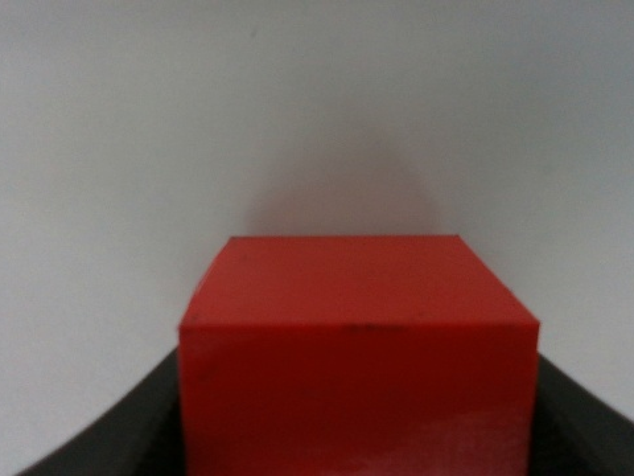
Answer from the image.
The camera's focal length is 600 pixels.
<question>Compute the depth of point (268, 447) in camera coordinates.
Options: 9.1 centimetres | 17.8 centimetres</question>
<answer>9.1 centimetres</answer>
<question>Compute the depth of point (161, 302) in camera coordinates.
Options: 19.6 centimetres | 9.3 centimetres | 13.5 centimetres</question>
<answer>13.5 centimetres</answer>
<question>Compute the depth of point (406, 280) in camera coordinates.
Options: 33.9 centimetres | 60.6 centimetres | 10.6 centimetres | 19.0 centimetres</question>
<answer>10.6 centimetres</answer>
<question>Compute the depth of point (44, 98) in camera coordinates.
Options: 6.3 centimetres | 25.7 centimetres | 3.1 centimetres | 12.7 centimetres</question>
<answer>12.7 centimetres</answer>
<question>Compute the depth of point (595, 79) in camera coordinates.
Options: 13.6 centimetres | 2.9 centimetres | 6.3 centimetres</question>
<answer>13.6 centimetres</answer>
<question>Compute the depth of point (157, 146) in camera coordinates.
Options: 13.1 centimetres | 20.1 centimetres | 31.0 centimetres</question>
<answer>13.1 centimetres</answer>
